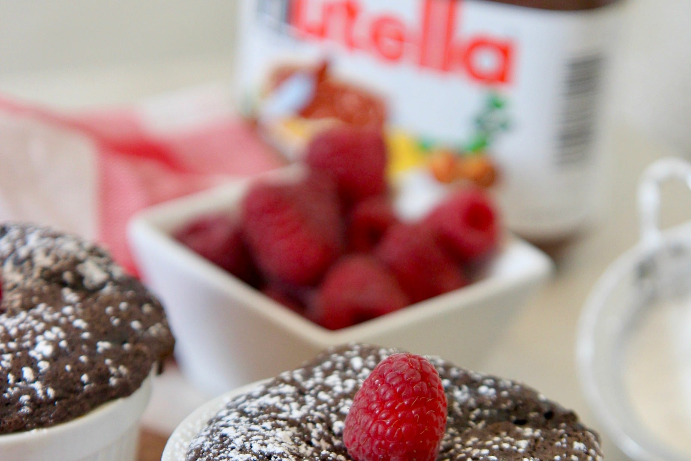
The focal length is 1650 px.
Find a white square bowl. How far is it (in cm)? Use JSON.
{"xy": [286, 337], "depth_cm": 44.4}
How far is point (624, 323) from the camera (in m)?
0.484
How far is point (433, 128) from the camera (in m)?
0.563
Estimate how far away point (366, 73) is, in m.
0.564
